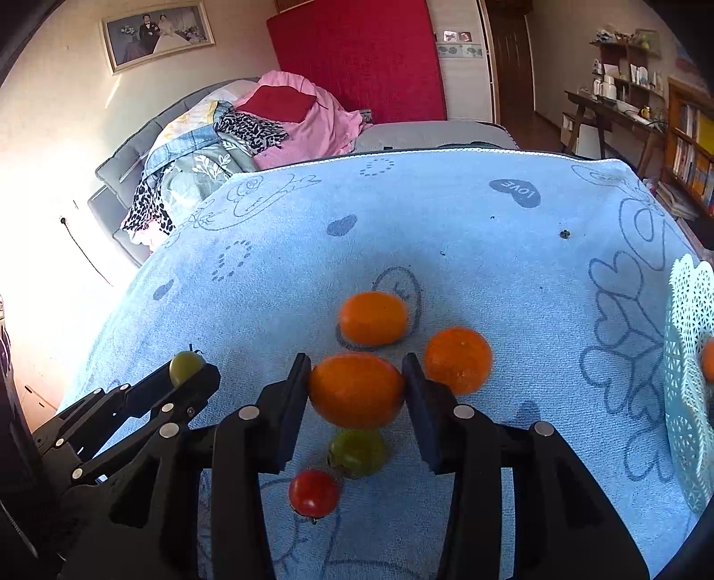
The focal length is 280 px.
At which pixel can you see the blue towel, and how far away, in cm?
(491, 250), 21.6 cm

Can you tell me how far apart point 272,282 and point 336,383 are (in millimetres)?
168

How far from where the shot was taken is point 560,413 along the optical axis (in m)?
0.117

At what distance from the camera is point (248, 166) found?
0.927 meters

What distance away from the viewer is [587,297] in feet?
0.520

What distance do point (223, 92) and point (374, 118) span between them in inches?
65.04

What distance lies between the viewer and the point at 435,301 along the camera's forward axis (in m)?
0.197

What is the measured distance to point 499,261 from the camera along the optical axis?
0.207 m

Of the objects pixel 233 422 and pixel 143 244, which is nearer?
pixel 233 422

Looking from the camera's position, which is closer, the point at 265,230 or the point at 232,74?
the point at 265,230

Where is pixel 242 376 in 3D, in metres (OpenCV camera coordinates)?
(-0.083, 0.062, 0.186)

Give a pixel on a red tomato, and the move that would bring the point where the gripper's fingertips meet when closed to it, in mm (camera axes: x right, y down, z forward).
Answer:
[313,493], offset (-20, 61, -23)

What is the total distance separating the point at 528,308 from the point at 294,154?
4.067 feet

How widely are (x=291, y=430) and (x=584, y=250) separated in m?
0.273

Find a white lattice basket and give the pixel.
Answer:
[685,357]

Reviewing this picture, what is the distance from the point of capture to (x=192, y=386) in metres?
0.125

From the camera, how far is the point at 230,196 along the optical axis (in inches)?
17.15

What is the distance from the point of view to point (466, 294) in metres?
0.194

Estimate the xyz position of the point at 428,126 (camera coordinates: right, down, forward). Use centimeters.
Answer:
(53.8, -120.2, 167.4)
